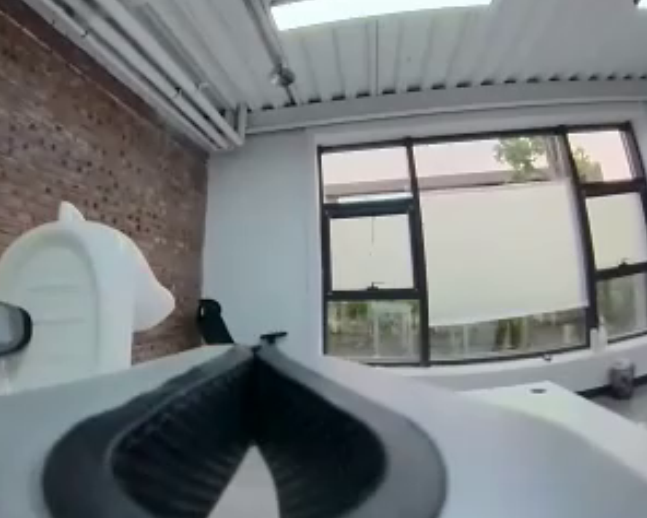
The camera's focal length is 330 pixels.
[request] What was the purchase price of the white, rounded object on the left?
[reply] The price of that object cannot be determined from the photo.
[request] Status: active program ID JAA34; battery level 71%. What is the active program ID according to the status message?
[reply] JAA34
[request] Range to the spot near (71, 300)?
[reply] 0.13 m
[request] Could you estimate how far point (213, 99) is from the camera?
[reply] 2.65 m
[request] How much distance separates the camera from point (16, 269)?
[reply] 0.13 m
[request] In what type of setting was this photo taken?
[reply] An indoor room
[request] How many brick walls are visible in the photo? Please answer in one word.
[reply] One
[request] From where the camera is, is point (245, 228) the more distant one compared to point (62, 132)?
[reply] yes
